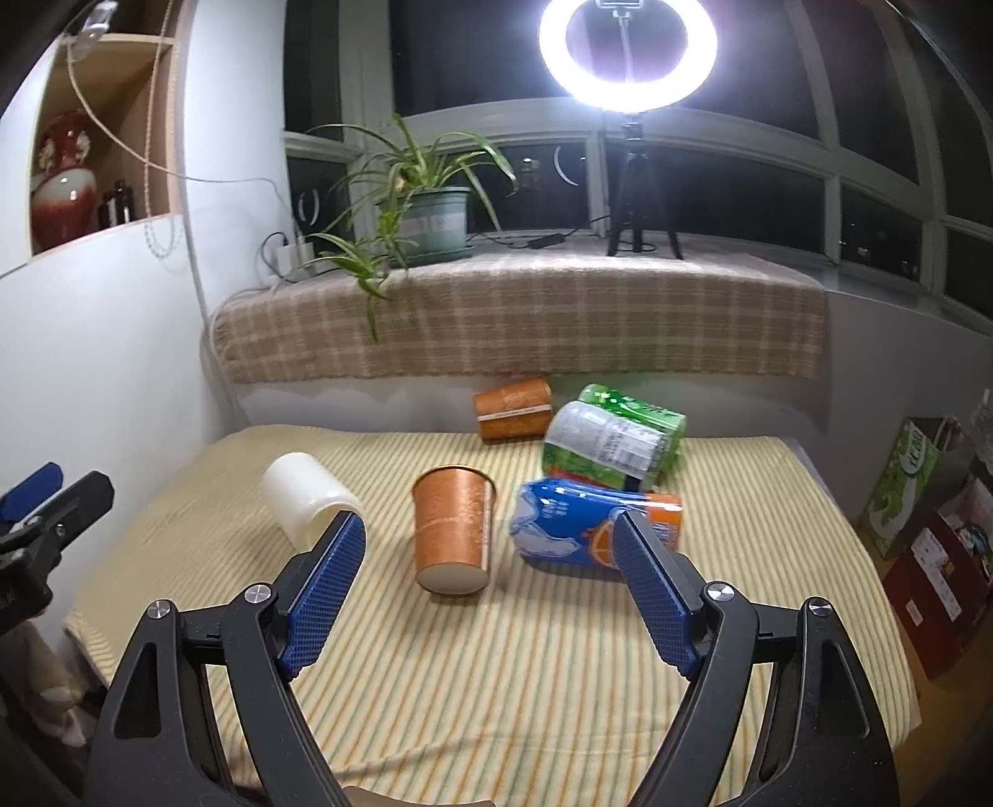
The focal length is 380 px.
How wide is the orange paper cup where the fingers would close on it, in millimeters?
55
ok so the orange paper cup and the plant, which one is further away from the camera in this shot
plant
Straight-line distance, the orange paper cup seen at (452, 525) to the green bottle seen at (612, 437), in millimeters?
146
What's the camera's distance to the green bottle, in millimeters?
303
